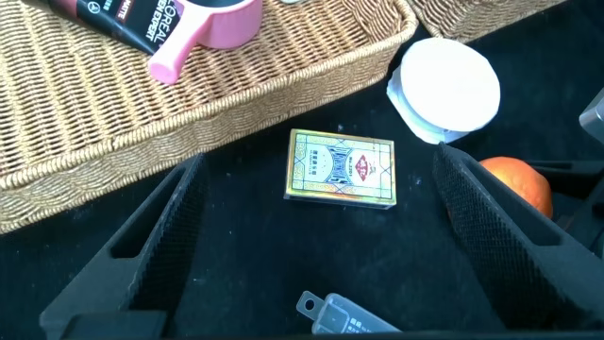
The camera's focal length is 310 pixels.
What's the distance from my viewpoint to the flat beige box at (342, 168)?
Seen from the camera, the flat beige box at (342, 168) lies at a depth of 26.7 centimeters.
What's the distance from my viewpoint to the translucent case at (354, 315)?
Seen from the camera, the translucent case at (354, 315) lies at a depth of 23.2 centimeters.
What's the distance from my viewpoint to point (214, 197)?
Seen from the camera, point (214, 197) lies at a depth of 26.5 centimeters.
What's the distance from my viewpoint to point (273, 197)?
Seen from the camera, point (273, 197) lies at a depth of 27.0 centimeters.
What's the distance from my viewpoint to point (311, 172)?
Seen from the camera, point (311, 172) lies at a depth of 26.3 centimeters.
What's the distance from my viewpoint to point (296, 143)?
Seen from the camera, point (296, 143) lies at a depth of 27.1 centimeters.
